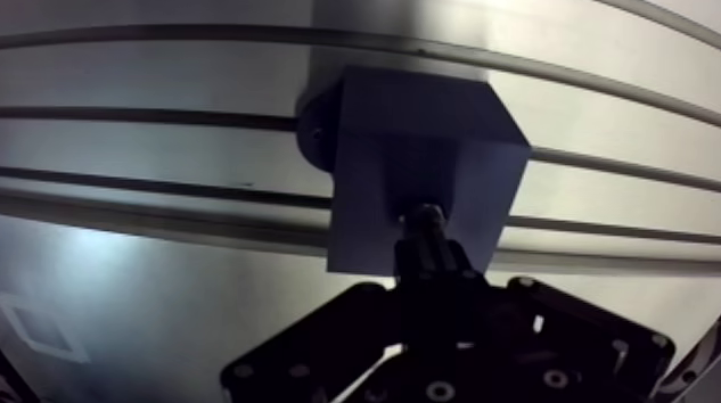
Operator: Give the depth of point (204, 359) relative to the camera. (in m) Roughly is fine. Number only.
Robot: 0.35
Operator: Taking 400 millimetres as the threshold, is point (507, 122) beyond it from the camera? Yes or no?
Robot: No
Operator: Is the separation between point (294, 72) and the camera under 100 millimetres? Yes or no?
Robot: No
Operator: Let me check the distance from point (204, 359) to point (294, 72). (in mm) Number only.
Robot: 263
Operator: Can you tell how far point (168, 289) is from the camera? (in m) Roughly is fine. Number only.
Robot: 0.29
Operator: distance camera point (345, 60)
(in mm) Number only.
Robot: 210
